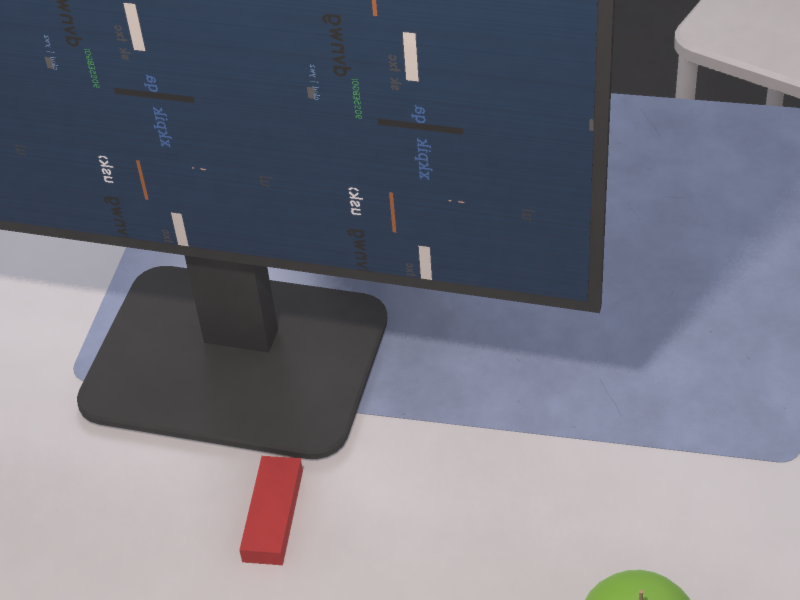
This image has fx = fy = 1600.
Depth estimate for the spot at pixel (669, 342), please. [inches] Leave out the unit. -> 49.9
please estimate depth for the spot at pixel (558, 254)
[inches] Leave out the unit. -> 43.2
Is the monitor at pixel (301, 182) less than 70 inches away from where the picture was taken? -> Yes
how far away is the block at pixel (271, 510) from the camera in this shot
[inches] Leave out the unit. -> 45.7
distance from camera to the spot at pixel (235, 120)? [inches] Leave out the unit. -> 42.6
